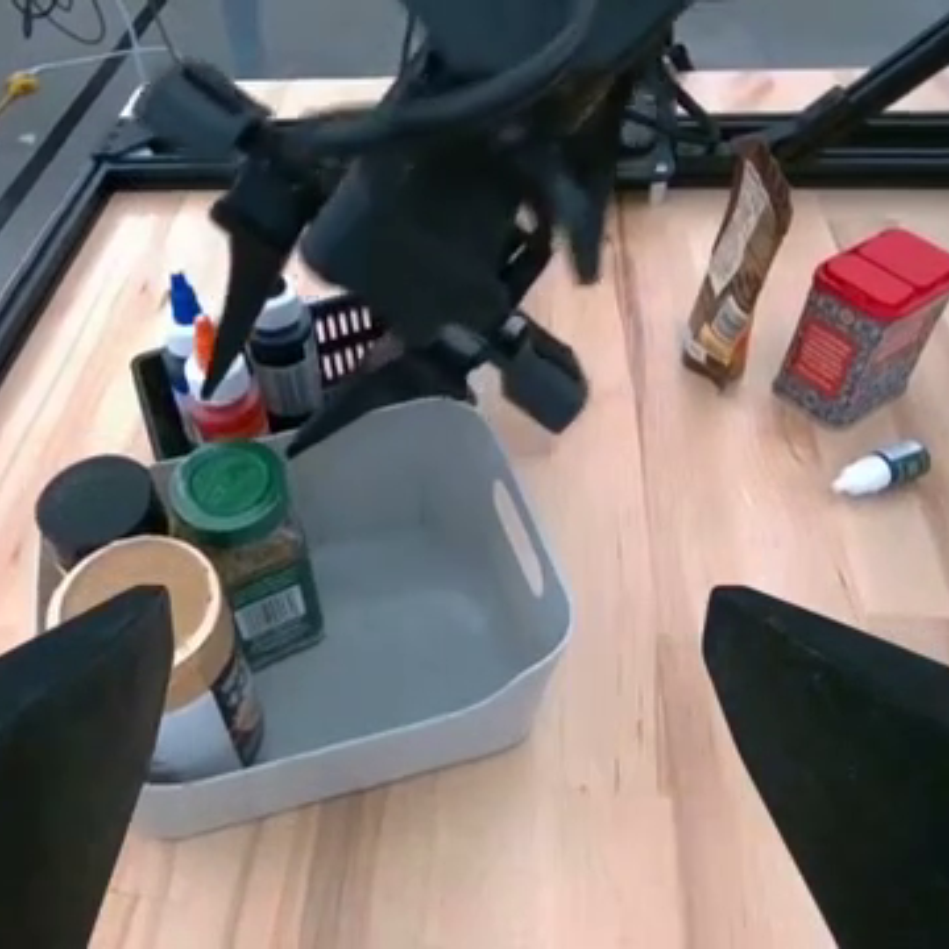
The camera depth at the tan-lidded jar near (212, 713) is 299 millimeters.
Counting only the direction the gripper points, the green-capped jar near (230, 496) is ahead of the jaw tips by 198 millimeters.
I need to move sideways to line up with the tan-lidded jar near (212, 713), and the move is 65 millimeters to the left.
The distance separating the grey rectangular plastic bin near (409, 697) from the fingertips is 273 millimeters.
The distance from the fingertips to the black-lidded jar near (101, 504) is 224 millimeters.
The up/down move of the end effector in its own frame that lines it up with the tan-lidded jar near (212, 713) is 123 millimeters down.
To center on the green-capped jar near (230, 496), the arm must translate left.
